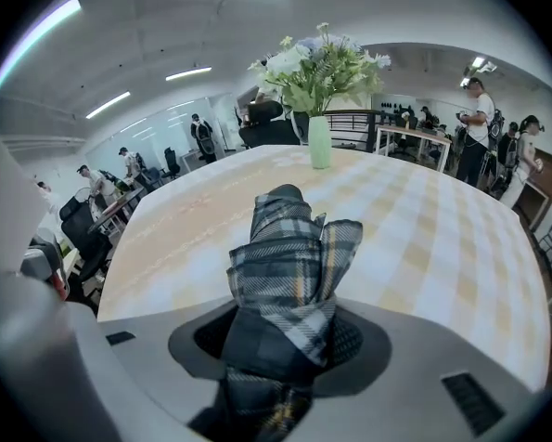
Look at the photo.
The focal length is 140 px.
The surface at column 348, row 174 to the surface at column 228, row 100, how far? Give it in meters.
approx 6.279 meters
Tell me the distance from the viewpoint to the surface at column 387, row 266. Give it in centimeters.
I'd say 13.0 centimeters.
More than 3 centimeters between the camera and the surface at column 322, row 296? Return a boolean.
true
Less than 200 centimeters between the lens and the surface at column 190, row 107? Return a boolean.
false
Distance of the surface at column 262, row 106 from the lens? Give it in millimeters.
It's about 887 millimeters away.
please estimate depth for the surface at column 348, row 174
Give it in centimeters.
Estimated at 32.8 centimeters.
